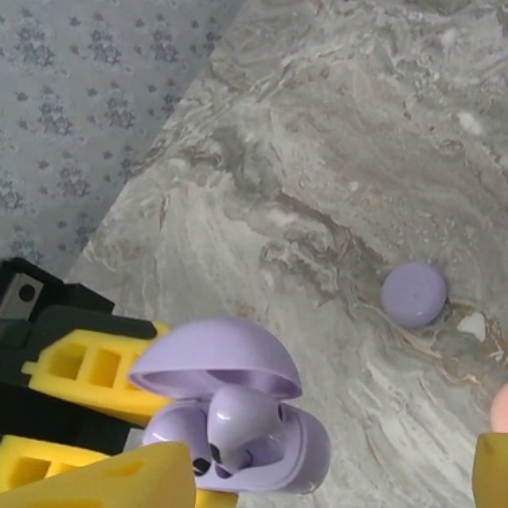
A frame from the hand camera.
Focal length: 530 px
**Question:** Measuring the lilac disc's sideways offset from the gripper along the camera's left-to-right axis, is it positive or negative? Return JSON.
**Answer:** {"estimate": "positive"}

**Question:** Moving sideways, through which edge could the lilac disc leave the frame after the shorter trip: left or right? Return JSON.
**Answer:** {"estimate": "right"}

